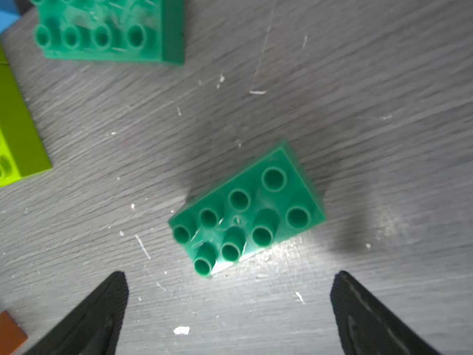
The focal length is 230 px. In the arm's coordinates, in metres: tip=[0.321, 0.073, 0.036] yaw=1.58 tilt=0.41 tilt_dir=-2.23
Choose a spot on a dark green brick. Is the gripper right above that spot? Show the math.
Dark green brick: at (248, 213)
Going straight down, the gripper lands at: (251, 244)
Gap right in the picture ≈ 0.002 m
Gap up in the picture ≈ 0.025 m
Picture right, in the arm's axes = (cos(yaw), sin(yaw)) = (cos(1.58), sin(1.58)) = (-0.009, 1.000)
Picture up, in the arm's axes = (-sin(yaw), cos(yaw)) = (-1.000, -0.009)
Move = gap right * picture right + gap up * picture up = 0.002 * (-0.009, 1.000) + 0.025 * (-1.000, -0.009) = (-0.025, 0.002) m
Target = tip + move = (0.321, 0.073) + (-0.025, 0.002) = (0.296, 0.075) m
Distance to move = sqrt((-0.025)^2 + 0.002^2) = 0.025 m
Lined up (within 0.02 m)? 0.025 >= 0.02, so no
